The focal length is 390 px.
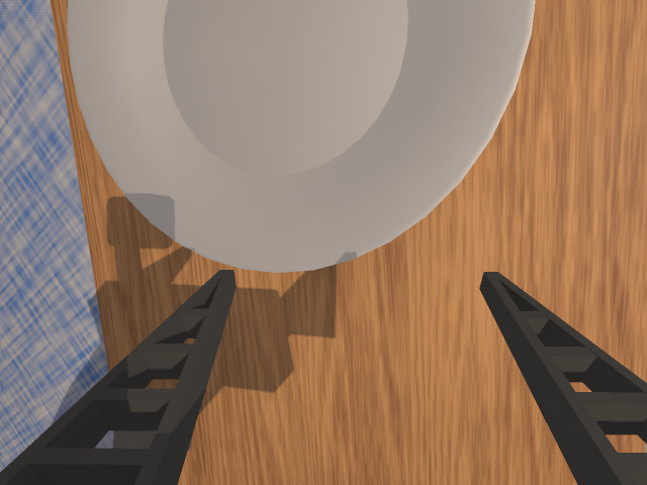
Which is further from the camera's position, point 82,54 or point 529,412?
point 82,54

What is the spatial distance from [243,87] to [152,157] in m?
0.073

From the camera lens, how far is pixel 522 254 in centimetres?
20.1

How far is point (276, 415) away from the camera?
0.265m

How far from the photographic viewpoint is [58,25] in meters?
0.267

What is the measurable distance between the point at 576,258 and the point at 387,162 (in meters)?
0.106

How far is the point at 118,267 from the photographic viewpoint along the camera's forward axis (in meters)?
0.286

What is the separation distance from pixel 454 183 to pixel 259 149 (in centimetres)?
11.5

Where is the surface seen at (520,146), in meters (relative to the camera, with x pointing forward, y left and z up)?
(0.194, -0.098, 0.048)

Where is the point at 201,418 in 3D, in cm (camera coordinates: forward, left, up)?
(28.6, 9.0, -13.0)

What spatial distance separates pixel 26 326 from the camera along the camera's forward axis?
328 millimetres

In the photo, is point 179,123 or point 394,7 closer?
point 394,7

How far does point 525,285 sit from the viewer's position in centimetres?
20.4

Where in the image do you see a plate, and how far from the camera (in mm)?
[292, 115], 223 mm

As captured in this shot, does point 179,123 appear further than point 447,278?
Yes

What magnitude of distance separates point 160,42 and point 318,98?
11.0 centimetres

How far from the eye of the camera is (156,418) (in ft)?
0.253

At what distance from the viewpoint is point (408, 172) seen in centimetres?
19.7
